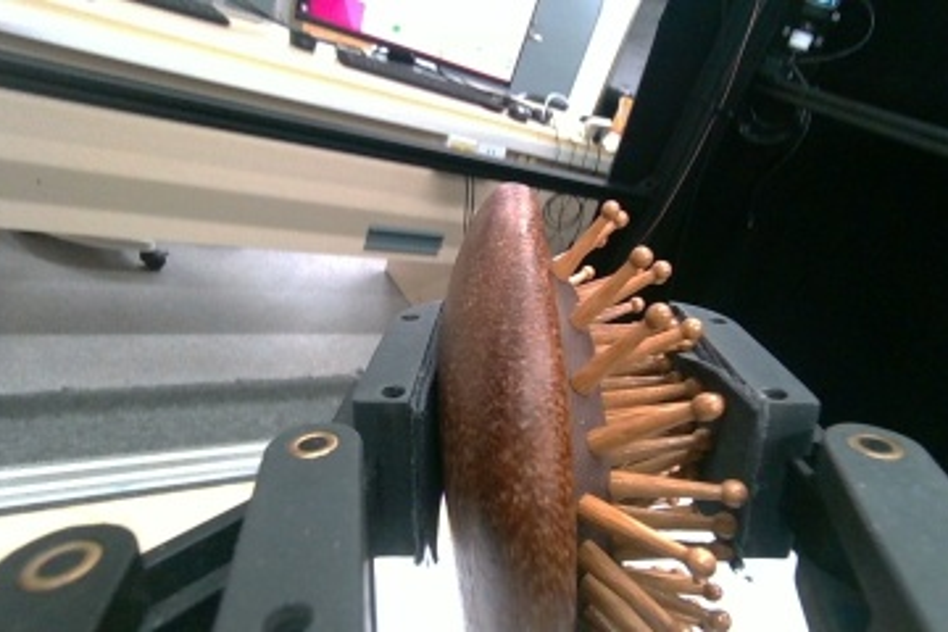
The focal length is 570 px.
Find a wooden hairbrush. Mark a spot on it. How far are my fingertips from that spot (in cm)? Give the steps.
Where the fingertips would meet: pixel (550, 353), depth ≈ 11.4 cm
Wooden hairbrush: pixel (525, 446), depth ≈ 7.3 cm
Forward = object depth - fingertip depth = 7.3 - 11.4 = -4.1 cm
Right of the fingertips ≈ -0.7 cm
Down from the fingertips ≈ 0.9 cm
Straight-line distance = sqrt(forward^2 + right^2 + down^2) = sqrt((-4.1)^2 + (-0.7)^2 + 0.9^2) = 4.3 cm
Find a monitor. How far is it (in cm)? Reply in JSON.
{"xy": [467, 32], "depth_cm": 156.5}
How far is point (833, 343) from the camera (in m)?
1.229
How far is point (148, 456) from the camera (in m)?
1.107
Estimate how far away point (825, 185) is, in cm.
123.0
